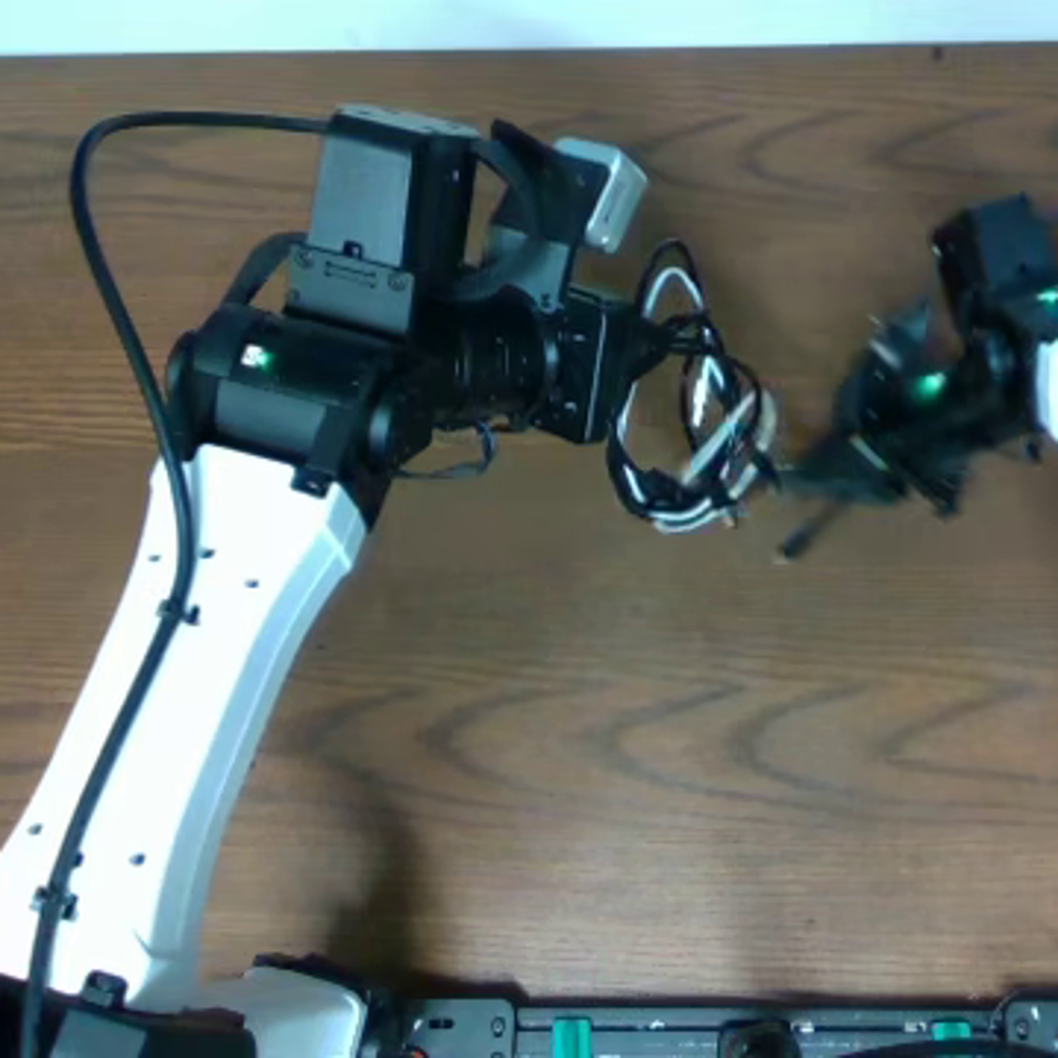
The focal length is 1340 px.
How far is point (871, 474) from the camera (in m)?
0.817
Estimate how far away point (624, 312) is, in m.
0.591
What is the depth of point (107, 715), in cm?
42.4
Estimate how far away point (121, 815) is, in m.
0.412
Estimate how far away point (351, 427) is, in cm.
45.7
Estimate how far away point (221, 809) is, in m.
0.448
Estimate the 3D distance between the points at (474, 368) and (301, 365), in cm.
11.0
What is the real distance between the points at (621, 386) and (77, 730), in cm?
31.7
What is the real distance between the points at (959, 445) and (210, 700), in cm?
49.2
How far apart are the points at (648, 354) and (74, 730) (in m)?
0.349
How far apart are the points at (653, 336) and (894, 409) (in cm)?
19.5
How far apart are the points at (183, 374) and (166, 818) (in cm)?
15.3
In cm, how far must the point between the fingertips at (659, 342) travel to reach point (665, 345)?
0.7
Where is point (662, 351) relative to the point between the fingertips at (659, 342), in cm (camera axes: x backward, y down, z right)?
0.7, 0.6, 0.1
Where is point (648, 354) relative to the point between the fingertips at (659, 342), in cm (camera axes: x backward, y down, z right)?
1.4, 0.8, -0.6
